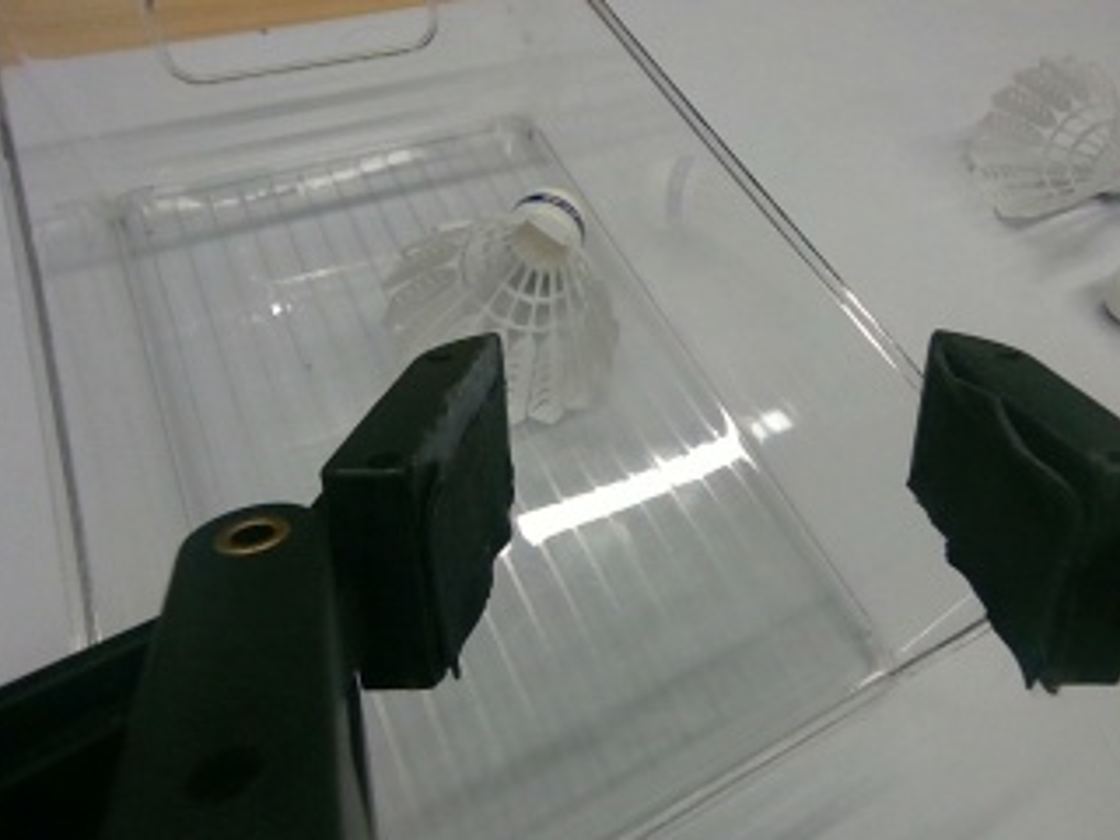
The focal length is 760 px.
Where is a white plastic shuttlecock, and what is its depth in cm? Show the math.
Location: (1055, 148)
Opposite edges: (1012, 81), (1090, 197)
Span in the image = √((1090 − 1012)² + (197 − 81)²) = 140 px
True span ≈ 5.9 cm
Depth = focal length × true span ÷ span in the image = 760 × 5.9 ÷ 140 = 32.0 cm
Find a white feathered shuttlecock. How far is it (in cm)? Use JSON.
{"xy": [498, 274], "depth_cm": 24.2}
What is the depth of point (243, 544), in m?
0.074
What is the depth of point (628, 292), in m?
0.268
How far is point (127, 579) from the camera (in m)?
0.190
